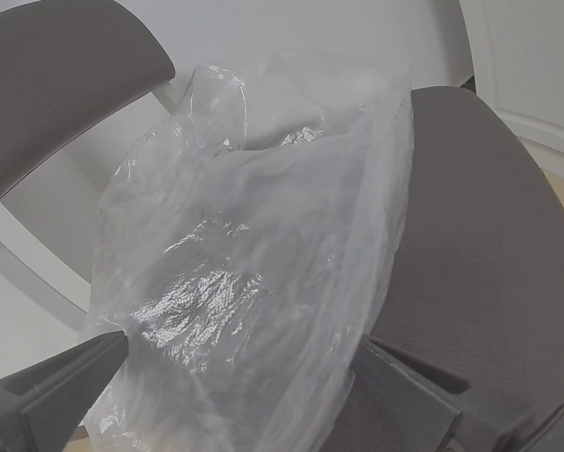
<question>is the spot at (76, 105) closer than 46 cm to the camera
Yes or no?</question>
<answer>yes</answer>
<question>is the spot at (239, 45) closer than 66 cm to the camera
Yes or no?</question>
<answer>yes</answer>
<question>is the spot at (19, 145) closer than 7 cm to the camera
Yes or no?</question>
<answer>no</answer>
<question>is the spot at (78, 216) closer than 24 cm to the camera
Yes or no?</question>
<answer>no</answer>
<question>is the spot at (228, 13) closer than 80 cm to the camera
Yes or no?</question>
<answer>yes</answer>
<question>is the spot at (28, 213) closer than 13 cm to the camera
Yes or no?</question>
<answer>no</answer>
